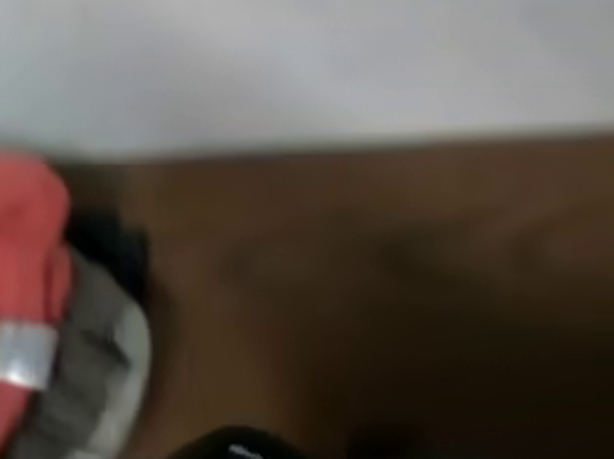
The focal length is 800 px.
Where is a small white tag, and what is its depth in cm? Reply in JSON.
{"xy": [18, 359], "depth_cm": 40.9}
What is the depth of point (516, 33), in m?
0.521
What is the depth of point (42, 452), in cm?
42.4
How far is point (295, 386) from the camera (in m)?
0.518
